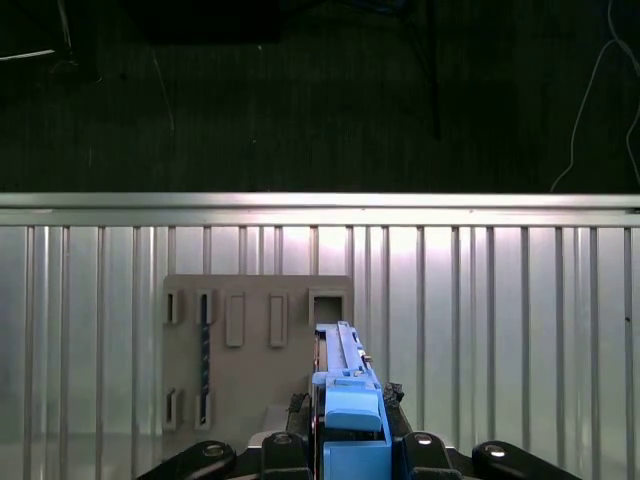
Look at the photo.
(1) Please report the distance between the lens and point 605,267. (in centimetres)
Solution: 44.6 centimetres
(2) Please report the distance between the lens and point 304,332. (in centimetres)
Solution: 42.9 centimetres
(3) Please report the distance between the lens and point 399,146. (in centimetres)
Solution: 125.0 centimetres
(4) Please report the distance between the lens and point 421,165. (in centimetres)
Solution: 125.1 centimetres
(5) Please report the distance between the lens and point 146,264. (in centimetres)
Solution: 43.8 centimetres
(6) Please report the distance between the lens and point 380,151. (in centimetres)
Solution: 124.7 centimetres
